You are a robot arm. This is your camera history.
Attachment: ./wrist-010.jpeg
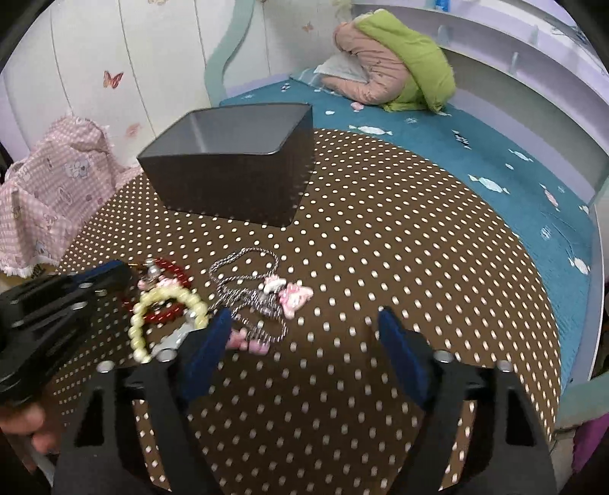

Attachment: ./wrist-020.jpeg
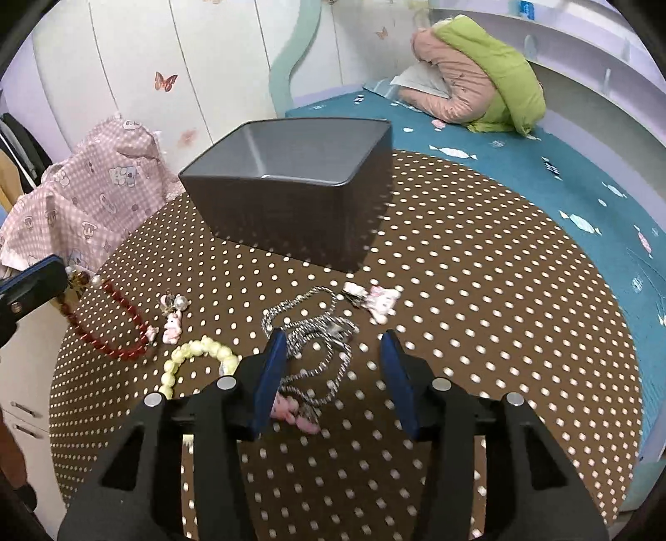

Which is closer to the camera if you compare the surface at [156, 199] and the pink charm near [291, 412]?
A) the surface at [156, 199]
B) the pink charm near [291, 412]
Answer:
B
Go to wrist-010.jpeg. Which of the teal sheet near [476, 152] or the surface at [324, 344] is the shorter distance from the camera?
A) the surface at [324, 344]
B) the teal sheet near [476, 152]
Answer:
A
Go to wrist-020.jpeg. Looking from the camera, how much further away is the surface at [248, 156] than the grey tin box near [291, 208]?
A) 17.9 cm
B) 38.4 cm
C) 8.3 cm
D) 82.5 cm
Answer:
C
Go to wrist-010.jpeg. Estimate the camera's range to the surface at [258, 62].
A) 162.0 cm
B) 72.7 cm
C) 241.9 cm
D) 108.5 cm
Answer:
D
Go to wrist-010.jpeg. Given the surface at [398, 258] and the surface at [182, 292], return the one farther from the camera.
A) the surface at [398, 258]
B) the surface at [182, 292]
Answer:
A
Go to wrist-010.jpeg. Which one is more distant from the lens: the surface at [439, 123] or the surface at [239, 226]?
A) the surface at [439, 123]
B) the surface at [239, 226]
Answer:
A
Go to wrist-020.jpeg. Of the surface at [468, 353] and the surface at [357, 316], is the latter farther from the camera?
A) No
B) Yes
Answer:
B
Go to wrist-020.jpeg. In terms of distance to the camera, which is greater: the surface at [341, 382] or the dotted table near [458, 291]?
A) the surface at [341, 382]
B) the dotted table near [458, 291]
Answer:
B
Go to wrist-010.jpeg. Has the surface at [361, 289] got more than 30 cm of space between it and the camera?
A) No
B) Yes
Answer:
A
